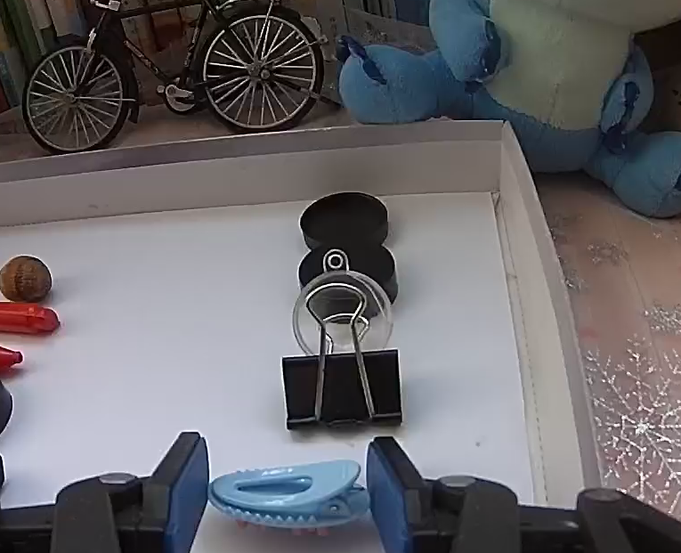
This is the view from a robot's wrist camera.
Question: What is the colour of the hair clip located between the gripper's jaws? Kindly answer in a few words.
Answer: Light blue

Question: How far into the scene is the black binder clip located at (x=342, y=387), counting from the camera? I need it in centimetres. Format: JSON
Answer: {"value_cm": 18.4}

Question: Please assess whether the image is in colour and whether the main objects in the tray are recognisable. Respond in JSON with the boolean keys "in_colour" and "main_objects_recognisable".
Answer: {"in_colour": true, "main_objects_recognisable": true}

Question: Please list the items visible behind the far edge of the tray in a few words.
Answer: Model bicycle, blue plush toy, books

